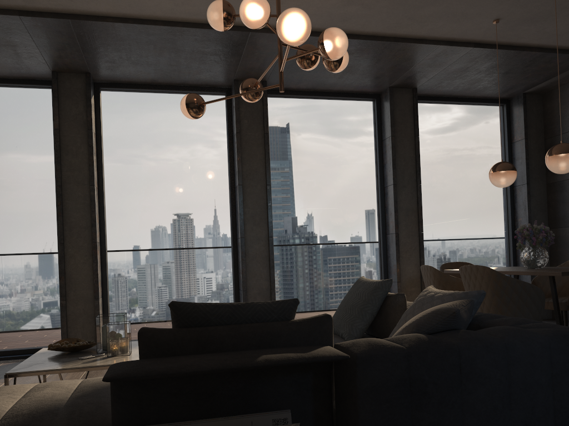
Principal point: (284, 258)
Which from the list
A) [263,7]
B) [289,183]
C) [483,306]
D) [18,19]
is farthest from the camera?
[289,183]

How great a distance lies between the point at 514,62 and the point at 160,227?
4.37 m

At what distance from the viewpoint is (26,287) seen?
17.4 feet

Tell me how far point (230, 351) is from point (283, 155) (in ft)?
14.5

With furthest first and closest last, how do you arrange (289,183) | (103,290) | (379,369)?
(289,183) > (103,290) > (379,369)

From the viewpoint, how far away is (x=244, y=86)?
389 centimetres

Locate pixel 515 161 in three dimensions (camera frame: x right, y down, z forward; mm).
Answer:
(3130, -1304, 6637)

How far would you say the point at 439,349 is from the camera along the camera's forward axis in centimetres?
187

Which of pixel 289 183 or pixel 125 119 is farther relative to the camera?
pixel 289 183

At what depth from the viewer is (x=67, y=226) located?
517cm

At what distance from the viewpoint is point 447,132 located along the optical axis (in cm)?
653

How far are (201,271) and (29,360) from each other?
8.50ft

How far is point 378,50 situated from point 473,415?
4.09 meters

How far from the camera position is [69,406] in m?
1.99

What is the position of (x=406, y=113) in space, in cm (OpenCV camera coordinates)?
(152, -180, 610)

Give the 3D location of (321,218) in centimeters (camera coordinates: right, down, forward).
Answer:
(46, -49, 610)

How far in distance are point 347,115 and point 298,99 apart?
0.66m

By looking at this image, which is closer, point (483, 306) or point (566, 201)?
point (483, 306)

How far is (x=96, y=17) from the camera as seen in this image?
413 centimetres

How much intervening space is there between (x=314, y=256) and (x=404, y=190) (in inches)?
54.7

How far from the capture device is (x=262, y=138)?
5.67 meters

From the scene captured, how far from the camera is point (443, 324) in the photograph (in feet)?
6.77

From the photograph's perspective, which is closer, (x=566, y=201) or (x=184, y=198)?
(x=184, y=198)
